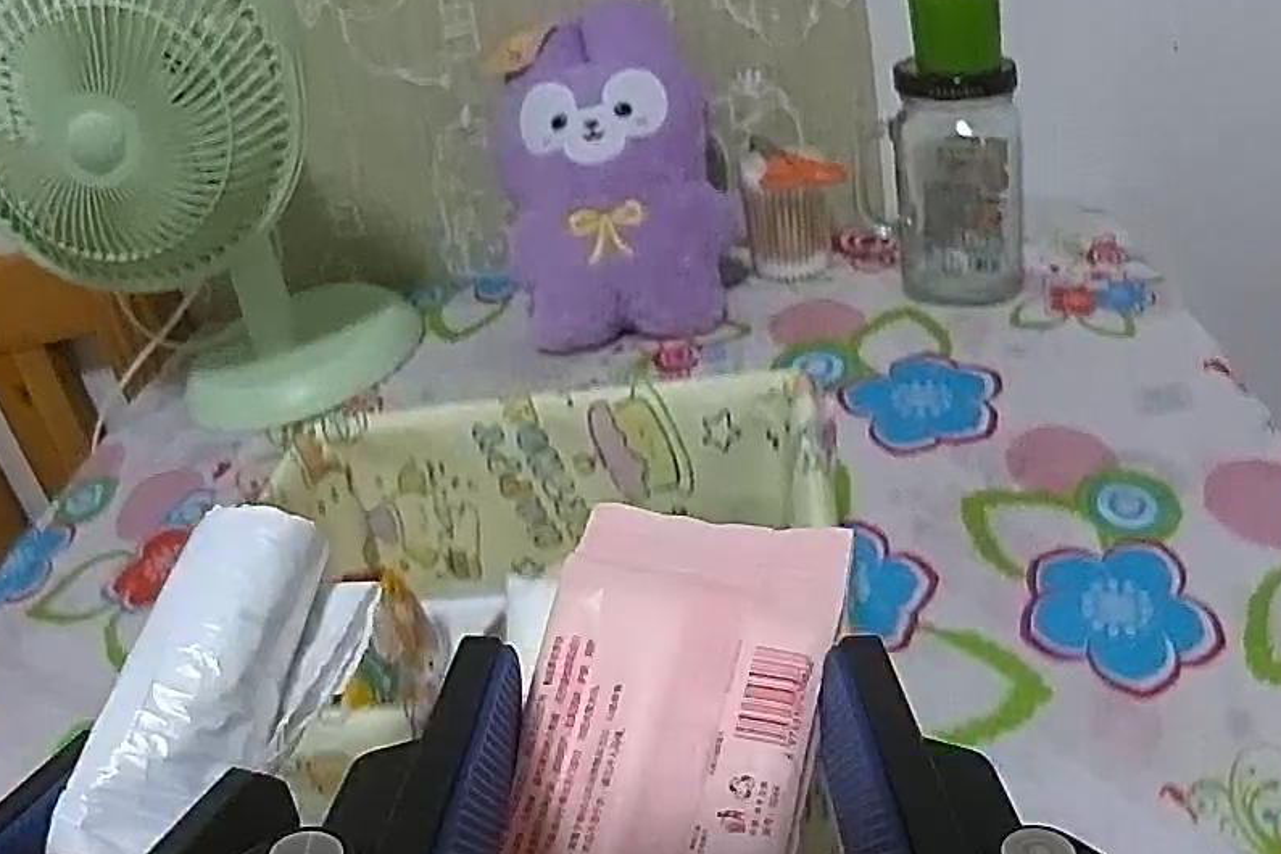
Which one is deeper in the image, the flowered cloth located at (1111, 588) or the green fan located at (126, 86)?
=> The green fan sits farther back.
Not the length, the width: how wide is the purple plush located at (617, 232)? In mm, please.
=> The purple plush located at (617, 232): about 122 millimeters.
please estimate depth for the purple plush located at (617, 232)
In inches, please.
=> That's 22.3 inches.
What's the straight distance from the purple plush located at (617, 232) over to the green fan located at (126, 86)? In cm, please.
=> About 28.7 centimeters, straight-line.
